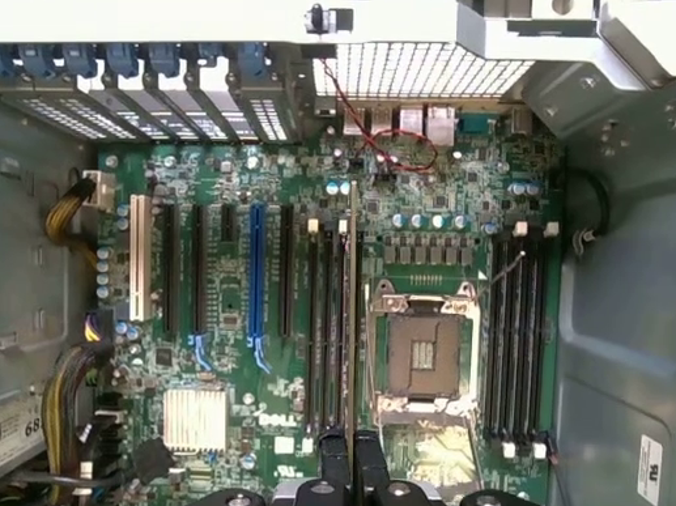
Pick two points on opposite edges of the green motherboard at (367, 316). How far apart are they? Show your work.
Actual size ≈ 30.8 cm
Endpoints: (114, 334), (558, 304)
Apparent size = √((558 - 114)² + (334 - 304)²) = 445 px
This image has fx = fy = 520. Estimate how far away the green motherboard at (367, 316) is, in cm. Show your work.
Distance from the camera = focal length × actual size / apparent size = 520 × 30.8 / 445 = 36.0 cm
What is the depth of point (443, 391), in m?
0.355
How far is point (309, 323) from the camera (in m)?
0.359
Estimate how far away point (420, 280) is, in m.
0.353
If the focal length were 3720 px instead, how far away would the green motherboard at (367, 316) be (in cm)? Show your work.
Distance from the camera = focal length × actual size / apparent size = 3720 × 30.8 / 445 = 257.5 cm
